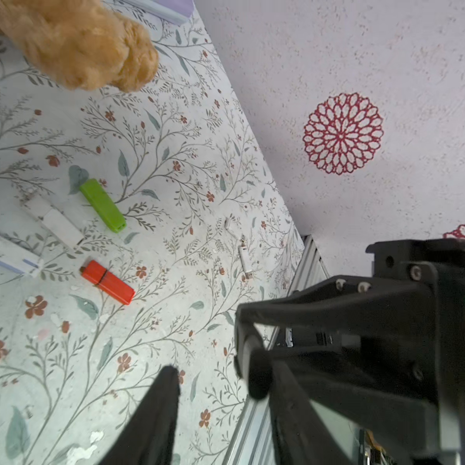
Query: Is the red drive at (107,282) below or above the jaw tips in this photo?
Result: In the photo, the red drive at (107,282) is above the jaw tips.
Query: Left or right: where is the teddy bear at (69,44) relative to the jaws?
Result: From what I can see, left.
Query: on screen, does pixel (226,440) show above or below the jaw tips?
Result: In the photo, pixel (226,440) is below the jaw tips.
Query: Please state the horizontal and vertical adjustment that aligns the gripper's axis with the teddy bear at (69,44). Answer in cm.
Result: Move 11.6 cm to the left and 11.6 cm up.
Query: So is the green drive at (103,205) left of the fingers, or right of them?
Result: left
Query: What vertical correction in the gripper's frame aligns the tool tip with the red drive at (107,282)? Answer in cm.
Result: In the tool frame, the vertical correction needed to align with the red drive at (107,282) is 7.7 cm down.
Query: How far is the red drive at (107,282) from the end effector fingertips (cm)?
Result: The gap is 21.4 cm.
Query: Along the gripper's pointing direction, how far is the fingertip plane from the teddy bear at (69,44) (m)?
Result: 0.164 m.
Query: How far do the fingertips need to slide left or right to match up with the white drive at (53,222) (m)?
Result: Should be 0.166 m to the left.
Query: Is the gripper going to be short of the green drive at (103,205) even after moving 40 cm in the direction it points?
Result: no
